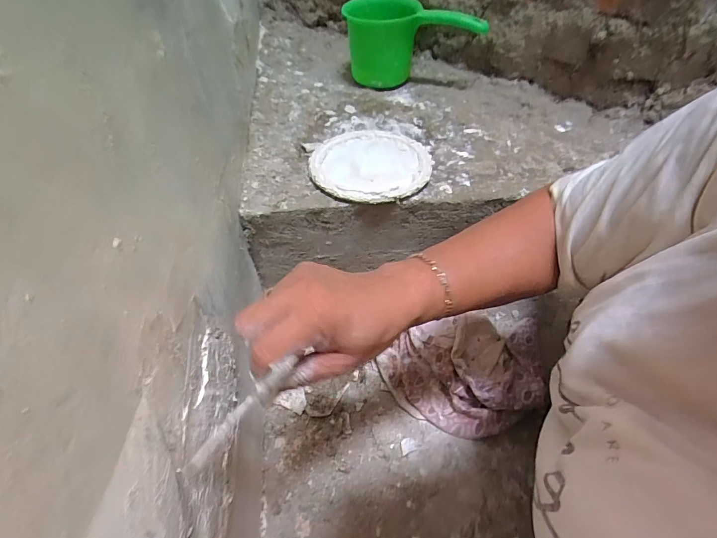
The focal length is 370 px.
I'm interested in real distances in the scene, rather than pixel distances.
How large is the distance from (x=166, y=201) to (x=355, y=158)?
0.334 metres

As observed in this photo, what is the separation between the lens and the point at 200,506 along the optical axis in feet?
0.888

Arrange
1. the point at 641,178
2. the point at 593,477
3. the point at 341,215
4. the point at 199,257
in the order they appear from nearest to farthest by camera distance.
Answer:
the point at 593,477 → the point at 641,178 → the point at 199,257 → the point at 341,215

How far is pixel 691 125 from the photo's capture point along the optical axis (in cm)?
22.8

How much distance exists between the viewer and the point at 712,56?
49.3 cm

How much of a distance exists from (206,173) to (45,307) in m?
0.237

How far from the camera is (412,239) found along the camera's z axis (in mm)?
568

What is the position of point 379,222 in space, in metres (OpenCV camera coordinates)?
(0.029, -0.067, 0.526)

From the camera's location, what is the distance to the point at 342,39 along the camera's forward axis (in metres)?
0.823

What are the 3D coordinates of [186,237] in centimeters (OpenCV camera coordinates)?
(-14.1, -2.6, 30.5)

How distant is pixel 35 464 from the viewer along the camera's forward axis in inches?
5.76

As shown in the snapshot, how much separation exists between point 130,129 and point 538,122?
0.621m

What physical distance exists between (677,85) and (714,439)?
56.4 centimetres

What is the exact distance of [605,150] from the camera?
22.32 inches

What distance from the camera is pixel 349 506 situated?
488 mm

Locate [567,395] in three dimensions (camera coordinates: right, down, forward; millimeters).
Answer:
(146, 89, 260)

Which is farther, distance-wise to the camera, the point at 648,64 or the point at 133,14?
the point at 648,64

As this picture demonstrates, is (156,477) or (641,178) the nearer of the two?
(156,477)

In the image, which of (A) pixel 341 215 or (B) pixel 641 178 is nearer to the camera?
(B) pixel 641 178

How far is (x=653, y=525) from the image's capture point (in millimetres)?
162

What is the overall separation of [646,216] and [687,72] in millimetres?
452

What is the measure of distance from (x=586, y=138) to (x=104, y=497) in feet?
2.311

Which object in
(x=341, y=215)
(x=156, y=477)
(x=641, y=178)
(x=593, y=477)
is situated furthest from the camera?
(x=341, y=215)
